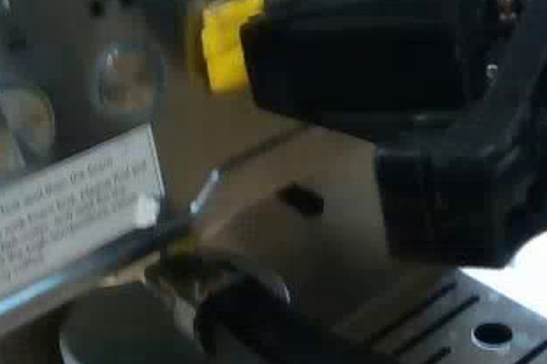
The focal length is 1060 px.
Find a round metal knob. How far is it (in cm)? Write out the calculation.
Position in the image: (13, 131)
Edges: (11, 87), (11, 171)
Apparent size = 171 − 87 = 84 px
Actual size ≈ 1.9 cm
Depth = focal length × actual size ÷ apparent size = 1060 × 1.9 ÷ 84 = 24.0 cm
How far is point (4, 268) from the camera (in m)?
0.24
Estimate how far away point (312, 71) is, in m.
0.25
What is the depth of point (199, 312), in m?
0.30
